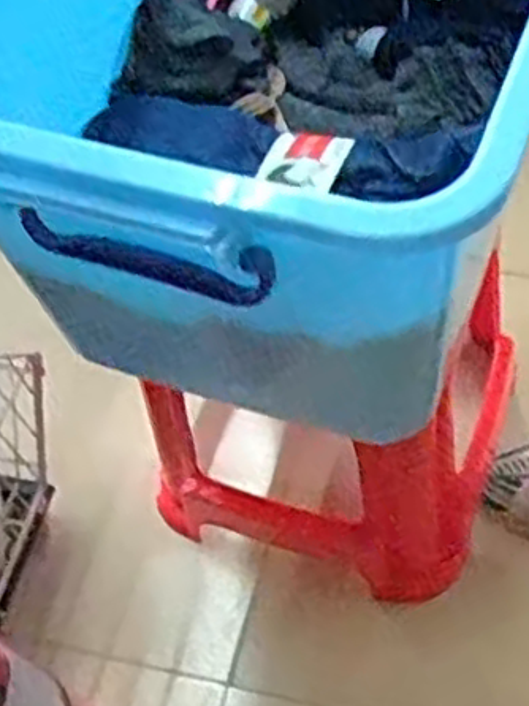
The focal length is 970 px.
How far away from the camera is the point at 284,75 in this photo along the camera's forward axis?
760mm

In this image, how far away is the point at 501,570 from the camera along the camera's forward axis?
1.048m

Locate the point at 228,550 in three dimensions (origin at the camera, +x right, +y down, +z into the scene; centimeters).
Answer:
(-3.9, 22.7, 113.7)

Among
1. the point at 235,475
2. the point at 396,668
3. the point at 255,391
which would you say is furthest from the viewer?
the point at 235,475

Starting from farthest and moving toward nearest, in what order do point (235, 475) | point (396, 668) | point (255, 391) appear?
point (235, 475) → point (396, 668) → point (255, 391)

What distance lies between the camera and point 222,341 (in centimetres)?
64.8

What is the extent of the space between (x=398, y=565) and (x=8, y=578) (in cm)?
40.6

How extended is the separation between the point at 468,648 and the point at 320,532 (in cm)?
20.3

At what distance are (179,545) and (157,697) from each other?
170 mm

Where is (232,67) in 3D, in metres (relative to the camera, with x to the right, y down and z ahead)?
(-0.024, -0.219, 0.741)

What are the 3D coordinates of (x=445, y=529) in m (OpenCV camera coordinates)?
(0.195, 0.188, 1.029)

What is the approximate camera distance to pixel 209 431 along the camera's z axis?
3.721ft

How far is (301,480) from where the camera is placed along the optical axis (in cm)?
112.0

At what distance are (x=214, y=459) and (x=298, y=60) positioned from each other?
0.518 m

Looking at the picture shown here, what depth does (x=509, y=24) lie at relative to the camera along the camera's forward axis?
72.9 centimetres

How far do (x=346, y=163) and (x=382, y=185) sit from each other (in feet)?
0.097

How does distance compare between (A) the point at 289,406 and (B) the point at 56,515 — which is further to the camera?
(B) the point at 56,515

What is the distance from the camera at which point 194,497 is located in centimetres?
103.1

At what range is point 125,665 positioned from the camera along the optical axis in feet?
3.449

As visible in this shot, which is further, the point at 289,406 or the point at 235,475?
the point at 235,475

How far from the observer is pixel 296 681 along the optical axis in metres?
1.033

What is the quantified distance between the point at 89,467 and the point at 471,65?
662mm

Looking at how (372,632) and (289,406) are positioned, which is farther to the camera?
(372,632)
